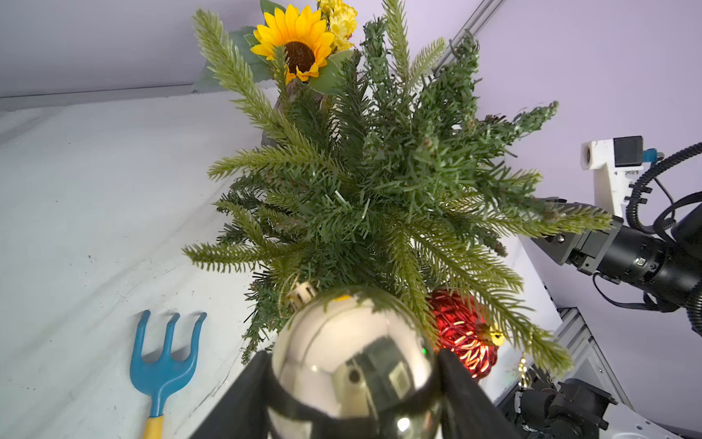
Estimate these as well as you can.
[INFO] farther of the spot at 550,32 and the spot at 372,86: The spot at 550,32
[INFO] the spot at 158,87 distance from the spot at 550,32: 80cm
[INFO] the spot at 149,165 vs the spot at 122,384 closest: The spot at 122,384
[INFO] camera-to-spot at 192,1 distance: 38cm
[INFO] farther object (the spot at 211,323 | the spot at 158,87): The spot at 158,87
